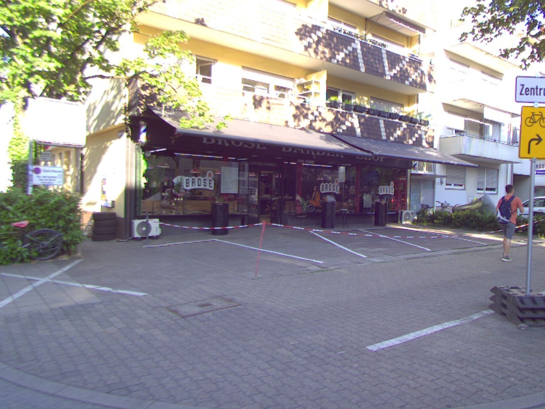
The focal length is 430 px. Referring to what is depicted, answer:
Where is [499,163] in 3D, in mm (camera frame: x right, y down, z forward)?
(13982, -2390, 25326)

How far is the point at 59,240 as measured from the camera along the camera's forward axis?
966 cm

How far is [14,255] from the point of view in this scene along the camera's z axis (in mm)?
9207

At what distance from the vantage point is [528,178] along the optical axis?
28646mm

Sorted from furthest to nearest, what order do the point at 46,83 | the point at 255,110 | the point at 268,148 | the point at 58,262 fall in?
the point at 268,148 → the point at 255,110 → the point at 46,83 → the point at 58,262

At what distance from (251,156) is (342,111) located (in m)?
3.78

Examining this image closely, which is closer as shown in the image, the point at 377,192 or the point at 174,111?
the point at 174,111

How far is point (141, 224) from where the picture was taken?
1329cm

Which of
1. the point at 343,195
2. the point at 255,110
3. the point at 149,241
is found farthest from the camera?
the point at 343,195

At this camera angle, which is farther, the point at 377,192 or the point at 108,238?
the point at 377,192

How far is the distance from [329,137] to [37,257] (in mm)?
8797

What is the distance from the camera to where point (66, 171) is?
2116cm

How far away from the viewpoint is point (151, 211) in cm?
1422

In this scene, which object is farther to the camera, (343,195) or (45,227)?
(343,195)

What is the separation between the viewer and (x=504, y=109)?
908 inches

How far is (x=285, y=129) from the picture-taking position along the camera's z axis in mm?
13744

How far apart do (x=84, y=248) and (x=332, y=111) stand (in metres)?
9.24

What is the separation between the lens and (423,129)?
738 inches

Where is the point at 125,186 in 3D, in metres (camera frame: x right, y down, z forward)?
(-4.26, -0.50, 13.35)

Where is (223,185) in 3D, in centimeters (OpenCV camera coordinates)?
(-161, -61, 1491)

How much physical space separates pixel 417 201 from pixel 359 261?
13531mm

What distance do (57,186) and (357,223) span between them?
1462 centimetres

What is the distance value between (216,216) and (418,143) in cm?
962
